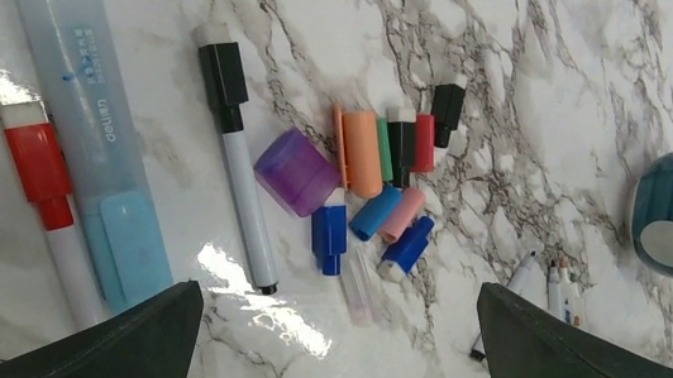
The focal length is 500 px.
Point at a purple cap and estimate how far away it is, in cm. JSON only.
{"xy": [296, 175], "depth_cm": 20.9}
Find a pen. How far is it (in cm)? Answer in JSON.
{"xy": [220, 58], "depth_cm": 18.5}
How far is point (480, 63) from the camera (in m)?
0.294
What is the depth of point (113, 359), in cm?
9.8
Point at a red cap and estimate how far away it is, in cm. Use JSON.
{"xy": [29, 132], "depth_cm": 15.3}
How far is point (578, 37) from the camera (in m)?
0.357
